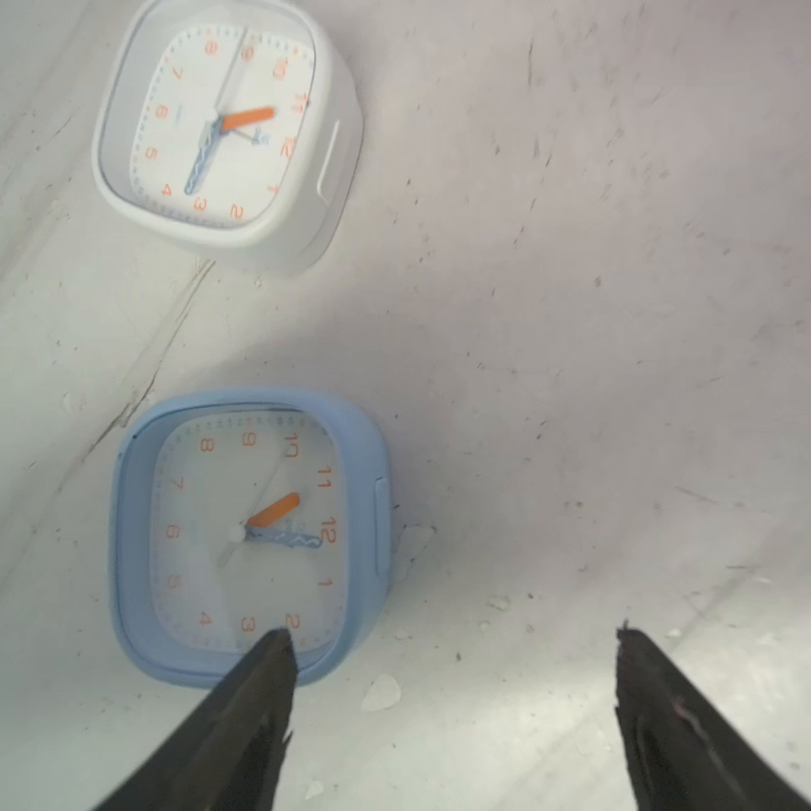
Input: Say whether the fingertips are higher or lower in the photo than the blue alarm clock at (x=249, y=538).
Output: lower
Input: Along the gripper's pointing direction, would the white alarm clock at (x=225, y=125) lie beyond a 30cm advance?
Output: no
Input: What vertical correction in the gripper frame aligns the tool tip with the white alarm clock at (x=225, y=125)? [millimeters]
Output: up 97mm
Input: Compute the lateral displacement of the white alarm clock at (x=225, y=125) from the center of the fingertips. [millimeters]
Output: left 91mm
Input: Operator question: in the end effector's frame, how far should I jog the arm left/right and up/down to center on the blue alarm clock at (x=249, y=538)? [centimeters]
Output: left 7.3cm / down 2.4cm
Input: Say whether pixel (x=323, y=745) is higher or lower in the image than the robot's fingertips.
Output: lower
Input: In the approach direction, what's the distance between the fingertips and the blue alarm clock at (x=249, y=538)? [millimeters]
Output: 59mm
